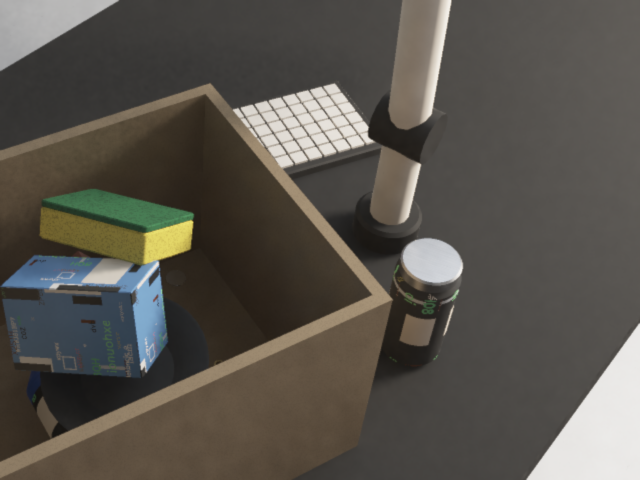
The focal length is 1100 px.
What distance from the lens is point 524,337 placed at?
1.164 m

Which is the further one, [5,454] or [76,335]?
[5,454]

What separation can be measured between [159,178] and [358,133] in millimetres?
328

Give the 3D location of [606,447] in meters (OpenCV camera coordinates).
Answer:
(0.567, 0.411, 2.188)

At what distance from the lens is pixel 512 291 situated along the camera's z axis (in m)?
1.205

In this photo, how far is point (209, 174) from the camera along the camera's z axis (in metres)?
1.099

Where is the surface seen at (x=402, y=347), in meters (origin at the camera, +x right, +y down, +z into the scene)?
(0.082, 0.107, 1.097)

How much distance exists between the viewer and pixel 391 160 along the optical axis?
3.738ft

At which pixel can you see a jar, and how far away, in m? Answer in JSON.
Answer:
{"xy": [421, 301], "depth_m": 1.041}

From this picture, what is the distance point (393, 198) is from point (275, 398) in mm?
349

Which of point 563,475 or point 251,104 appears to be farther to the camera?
point 563,475

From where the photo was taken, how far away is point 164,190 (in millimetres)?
1099

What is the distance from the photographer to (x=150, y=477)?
0.866 m

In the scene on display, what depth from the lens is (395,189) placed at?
116.5cm

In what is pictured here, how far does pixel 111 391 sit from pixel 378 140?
14.76 inches

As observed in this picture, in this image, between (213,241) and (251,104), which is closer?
(213,241)

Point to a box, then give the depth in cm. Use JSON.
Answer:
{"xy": [85, 316], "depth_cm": 88.1}

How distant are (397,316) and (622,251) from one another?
337 mm

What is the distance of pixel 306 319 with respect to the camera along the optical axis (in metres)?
1.022
